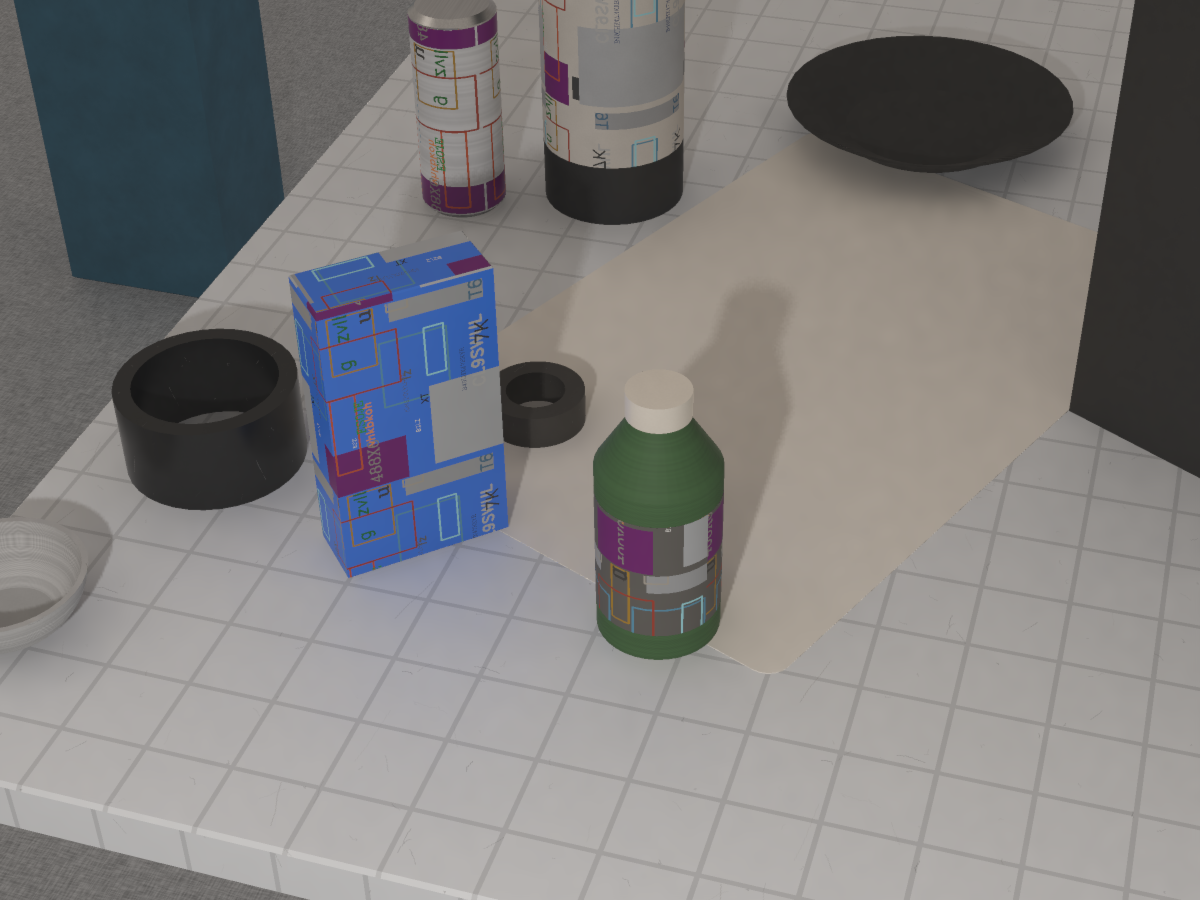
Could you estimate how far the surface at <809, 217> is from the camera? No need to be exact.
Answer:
I'd estimate 1219mm.
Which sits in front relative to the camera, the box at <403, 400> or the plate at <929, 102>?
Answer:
Going with the box.
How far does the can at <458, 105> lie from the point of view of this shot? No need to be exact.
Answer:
The camera is 1175mm from the can at <458, 105>.
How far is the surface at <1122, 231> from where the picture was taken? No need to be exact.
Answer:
I'd estimate 974mm.
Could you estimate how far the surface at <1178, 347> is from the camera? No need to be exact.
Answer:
Close to 980mm.
